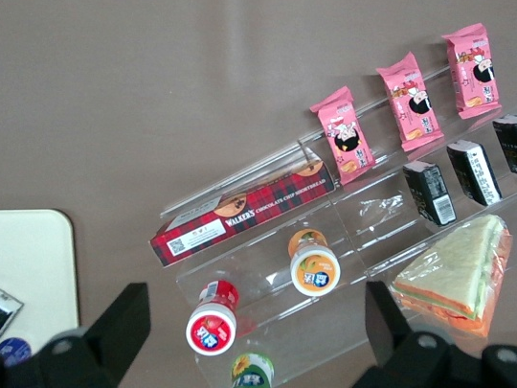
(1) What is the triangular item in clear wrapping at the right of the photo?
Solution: a sandwich
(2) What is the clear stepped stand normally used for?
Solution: It is used to hold and display goods in tidy rows.
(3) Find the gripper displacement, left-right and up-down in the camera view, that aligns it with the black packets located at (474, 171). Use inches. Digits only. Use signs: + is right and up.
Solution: [9.2, 0.1]
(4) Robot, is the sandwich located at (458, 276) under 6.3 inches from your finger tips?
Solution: no
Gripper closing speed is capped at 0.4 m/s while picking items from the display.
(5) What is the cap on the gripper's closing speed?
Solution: 0.4 m/s
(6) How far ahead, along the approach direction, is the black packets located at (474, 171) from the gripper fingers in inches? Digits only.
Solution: 11.1
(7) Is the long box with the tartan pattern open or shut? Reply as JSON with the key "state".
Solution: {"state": "shut"}
